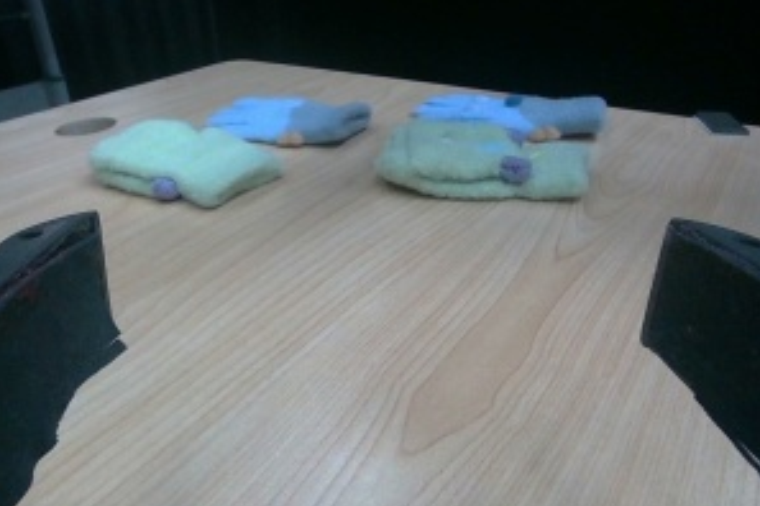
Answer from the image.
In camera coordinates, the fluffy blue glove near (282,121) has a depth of 41.1 centimeters.
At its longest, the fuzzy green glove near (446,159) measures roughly 11.5 centimeters.
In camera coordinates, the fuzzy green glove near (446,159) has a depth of 30.0 centimeters.
